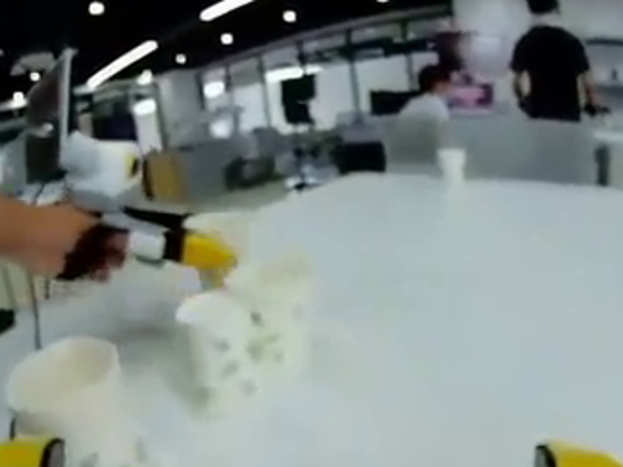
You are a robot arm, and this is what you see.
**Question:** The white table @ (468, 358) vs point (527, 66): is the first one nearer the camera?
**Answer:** Yep

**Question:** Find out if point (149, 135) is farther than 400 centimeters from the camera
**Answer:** Yep

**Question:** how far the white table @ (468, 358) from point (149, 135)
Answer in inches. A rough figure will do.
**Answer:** Estimated: 225 inches.

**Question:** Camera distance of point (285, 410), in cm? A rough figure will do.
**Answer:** Estimated at 28 centimeters.

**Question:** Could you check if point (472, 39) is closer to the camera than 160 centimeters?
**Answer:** Nope

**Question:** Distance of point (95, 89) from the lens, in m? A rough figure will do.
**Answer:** Somewhere near 5.10 meters.

